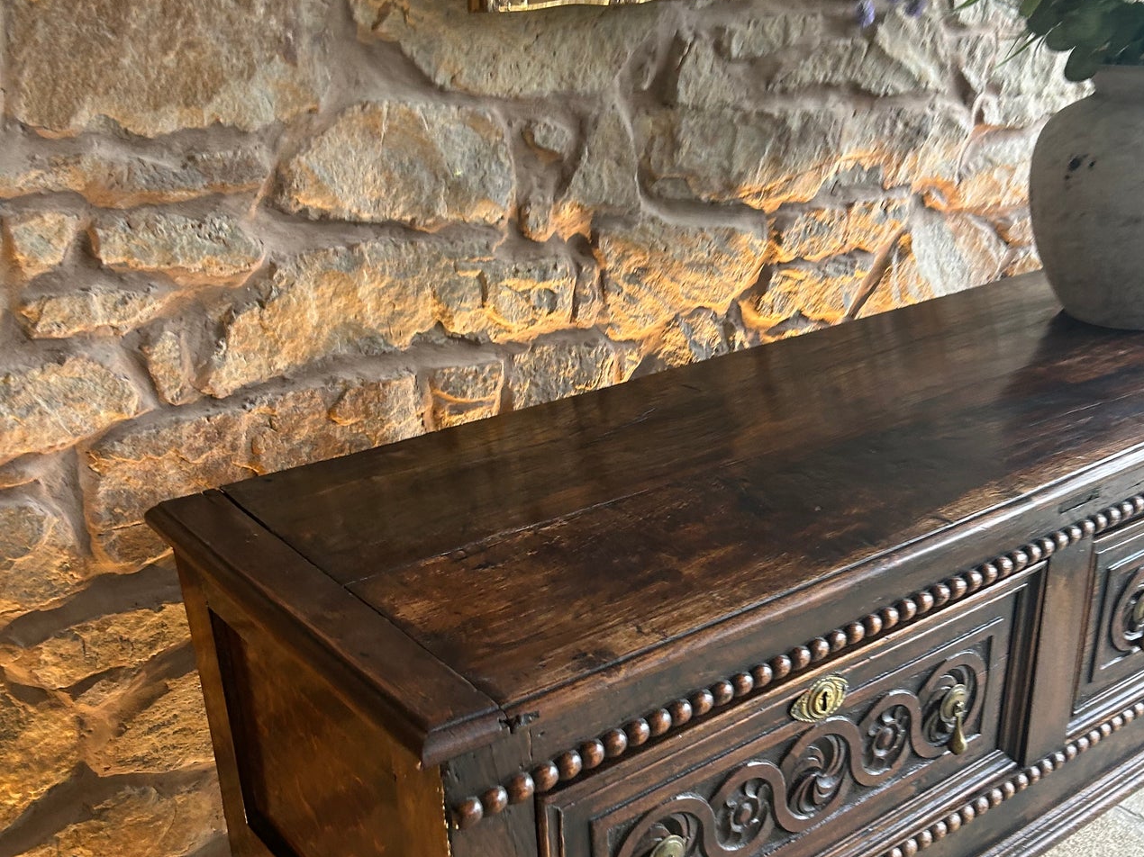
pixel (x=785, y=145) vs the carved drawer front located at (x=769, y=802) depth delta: 0.55 meters
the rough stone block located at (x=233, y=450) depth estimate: 1.83 meters
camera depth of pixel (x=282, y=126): 1.74 meters
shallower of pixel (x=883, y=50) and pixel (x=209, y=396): pixel (x=209, y=396)
